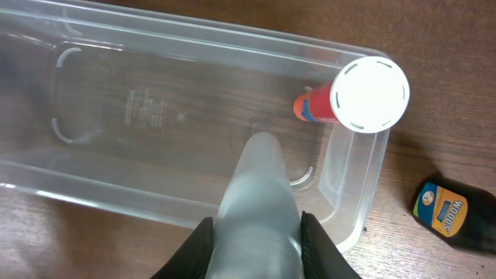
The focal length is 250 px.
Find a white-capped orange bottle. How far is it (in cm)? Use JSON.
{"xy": [370, 93], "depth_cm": 11.2}
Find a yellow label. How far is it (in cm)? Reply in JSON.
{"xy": [449, 213], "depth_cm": 20.3}
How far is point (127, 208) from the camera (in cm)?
17.4
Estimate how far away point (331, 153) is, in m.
0.256
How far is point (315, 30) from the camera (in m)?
0.245
